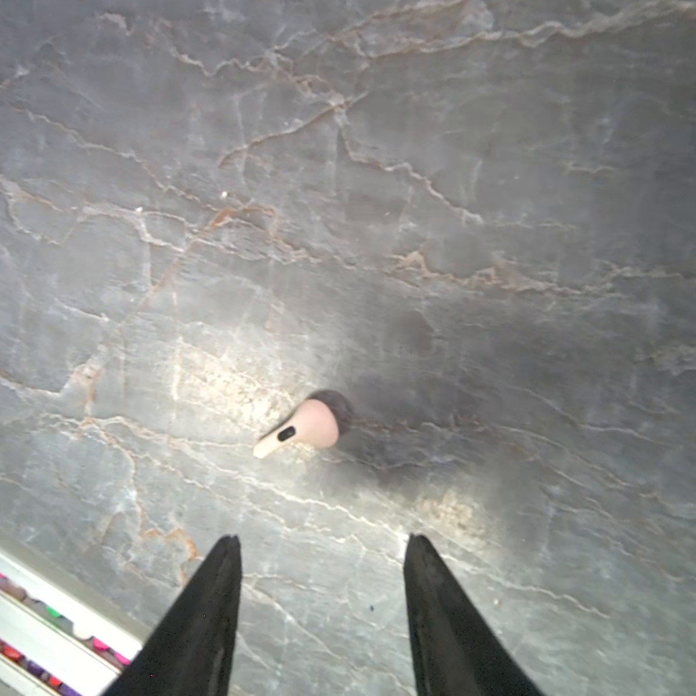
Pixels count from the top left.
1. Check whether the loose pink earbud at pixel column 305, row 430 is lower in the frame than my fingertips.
No.
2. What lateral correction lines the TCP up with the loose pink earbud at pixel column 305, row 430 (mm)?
Left 6 mm.
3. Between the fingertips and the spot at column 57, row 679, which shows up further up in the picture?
The fingertips.
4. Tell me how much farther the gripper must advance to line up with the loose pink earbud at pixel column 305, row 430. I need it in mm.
48 mm.
